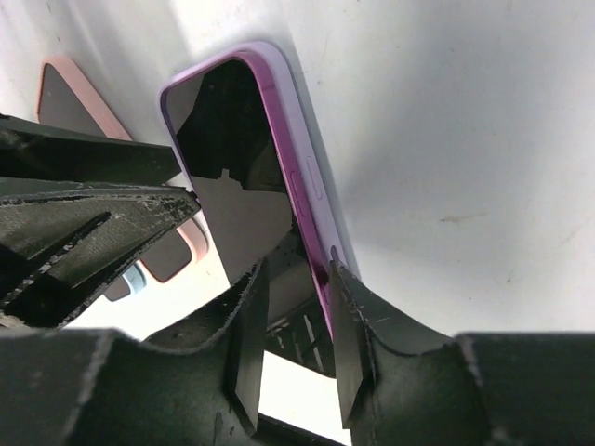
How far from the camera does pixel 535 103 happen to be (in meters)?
0.101

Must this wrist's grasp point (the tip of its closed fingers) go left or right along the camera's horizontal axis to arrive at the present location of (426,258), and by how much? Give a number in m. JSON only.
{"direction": "right", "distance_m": 0.050}

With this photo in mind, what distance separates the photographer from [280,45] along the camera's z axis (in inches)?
5.35

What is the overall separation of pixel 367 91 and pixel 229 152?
0.064 metres

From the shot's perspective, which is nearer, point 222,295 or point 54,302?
point 222,295

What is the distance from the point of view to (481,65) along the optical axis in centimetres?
10.4

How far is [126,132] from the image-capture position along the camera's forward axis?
0.708ft

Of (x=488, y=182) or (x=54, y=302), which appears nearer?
(x=488, y=182)

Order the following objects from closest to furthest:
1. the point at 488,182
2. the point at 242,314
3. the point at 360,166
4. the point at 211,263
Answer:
the point at 242,314 → the point at 488,182 → the point at 360,166 → the point at 211,263

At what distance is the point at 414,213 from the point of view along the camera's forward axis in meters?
0.137

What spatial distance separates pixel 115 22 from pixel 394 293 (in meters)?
0.189

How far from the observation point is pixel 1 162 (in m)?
0.156

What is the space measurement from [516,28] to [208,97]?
0.357 feet

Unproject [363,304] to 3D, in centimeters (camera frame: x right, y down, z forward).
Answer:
(1.6, 2.1, 9.6)

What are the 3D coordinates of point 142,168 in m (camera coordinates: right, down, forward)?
(-0.080, -0.029, 0.182)

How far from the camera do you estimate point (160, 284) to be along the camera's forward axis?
26.3cm

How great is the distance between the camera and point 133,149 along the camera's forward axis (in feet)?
0.574

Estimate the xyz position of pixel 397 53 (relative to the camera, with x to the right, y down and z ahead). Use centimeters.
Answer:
(3.0, -5.5, 11.5)

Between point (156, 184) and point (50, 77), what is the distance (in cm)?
10.3

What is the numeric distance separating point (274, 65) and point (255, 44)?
0.012 metres

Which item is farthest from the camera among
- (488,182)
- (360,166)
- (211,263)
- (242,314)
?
(211,263)

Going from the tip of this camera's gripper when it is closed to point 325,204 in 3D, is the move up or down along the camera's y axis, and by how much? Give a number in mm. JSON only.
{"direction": "up", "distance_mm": 25}

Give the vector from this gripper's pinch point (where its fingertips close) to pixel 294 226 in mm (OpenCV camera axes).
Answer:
(-2, -17, 4)

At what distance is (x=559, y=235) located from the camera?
11.2cm

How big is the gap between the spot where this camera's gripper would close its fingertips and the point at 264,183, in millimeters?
38

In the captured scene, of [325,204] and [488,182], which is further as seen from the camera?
[325,204]

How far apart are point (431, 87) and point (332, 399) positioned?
0.625 ft
